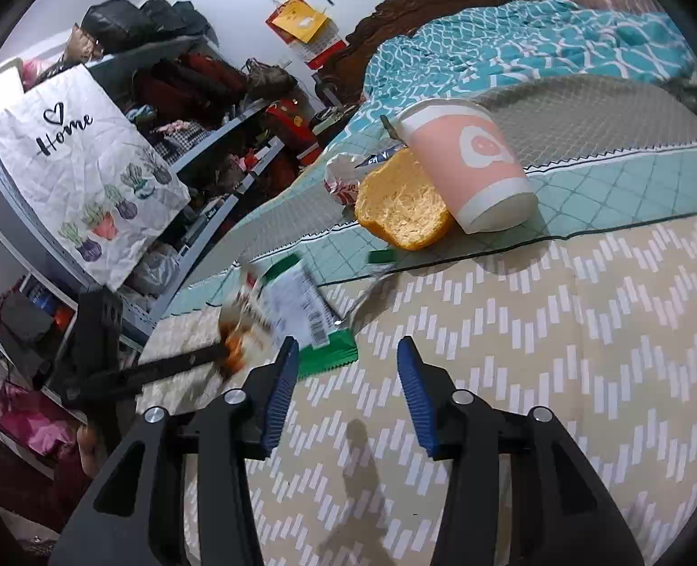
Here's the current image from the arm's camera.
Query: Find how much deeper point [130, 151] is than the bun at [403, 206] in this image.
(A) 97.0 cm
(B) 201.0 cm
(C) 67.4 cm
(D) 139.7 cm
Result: (C)
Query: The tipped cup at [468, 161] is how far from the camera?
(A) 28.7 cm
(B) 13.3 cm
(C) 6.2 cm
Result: (B)
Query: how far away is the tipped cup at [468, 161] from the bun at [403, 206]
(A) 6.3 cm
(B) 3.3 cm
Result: (A)
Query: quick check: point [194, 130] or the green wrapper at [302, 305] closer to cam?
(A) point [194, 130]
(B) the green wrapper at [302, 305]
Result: (B)
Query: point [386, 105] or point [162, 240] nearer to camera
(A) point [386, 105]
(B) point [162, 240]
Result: (A)
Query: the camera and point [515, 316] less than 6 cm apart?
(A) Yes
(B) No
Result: (B)
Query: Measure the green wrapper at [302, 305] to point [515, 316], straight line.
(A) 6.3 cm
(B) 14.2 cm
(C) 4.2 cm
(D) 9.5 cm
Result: (B)
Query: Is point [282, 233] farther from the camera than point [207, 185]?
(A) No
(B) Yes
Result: (A)
